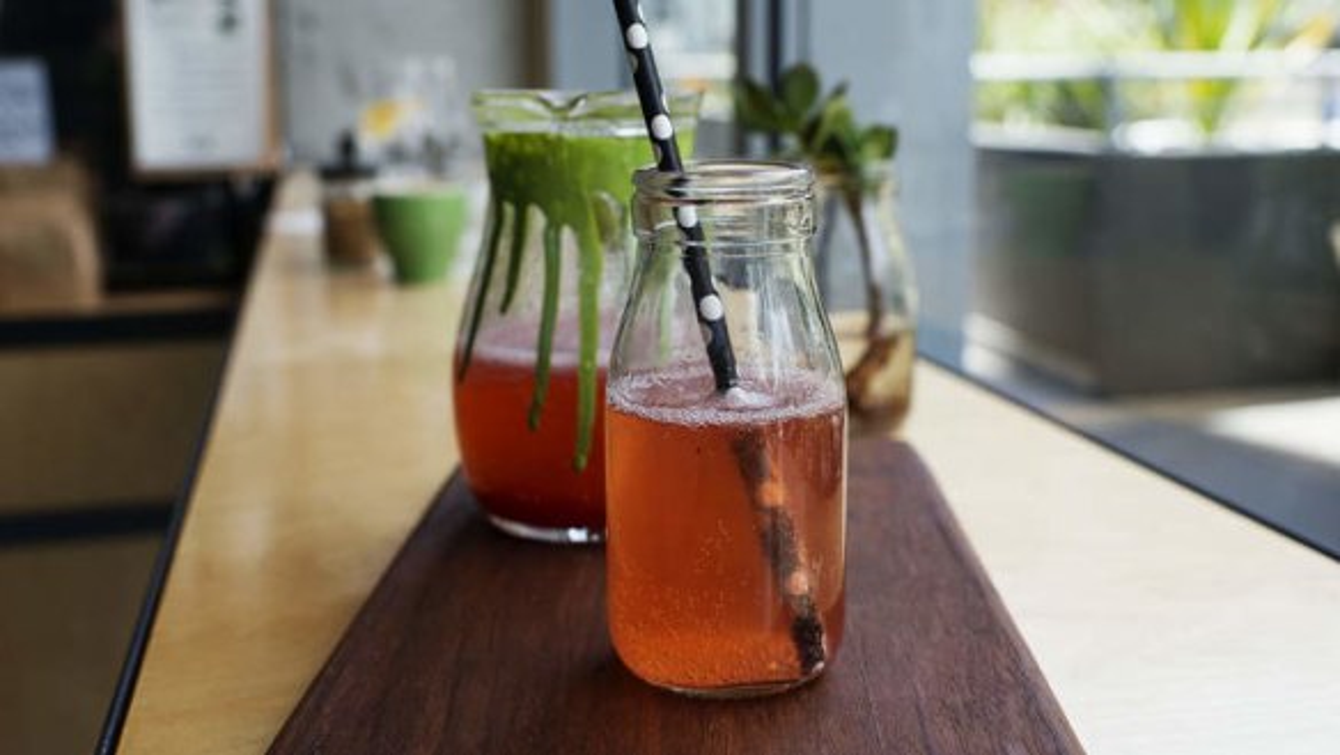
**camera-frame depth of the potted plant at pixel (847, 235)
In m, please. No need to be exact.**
1.05 m.

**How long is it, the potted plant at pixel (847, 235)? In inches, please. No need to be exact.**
7 in.

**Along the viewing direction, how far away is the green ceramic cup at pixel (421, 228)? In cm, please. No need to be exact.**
169 cm.

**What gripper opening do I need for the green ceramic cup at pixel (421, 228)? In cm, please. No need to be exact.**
7 cm.

